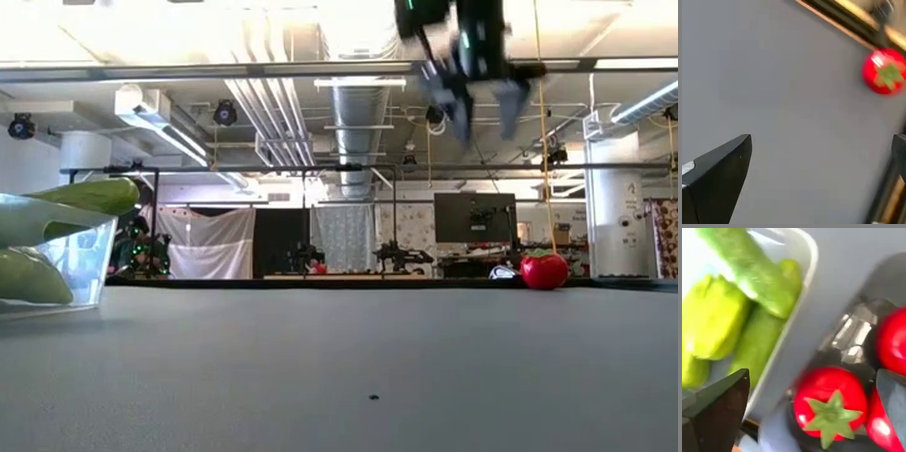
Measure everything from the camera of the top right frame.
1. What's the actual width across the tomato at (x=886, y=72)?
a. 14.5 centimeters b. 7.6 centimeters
b
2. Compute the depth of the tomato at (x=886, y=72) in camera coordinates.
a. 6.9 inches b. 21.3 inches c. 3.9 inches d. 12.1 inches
d
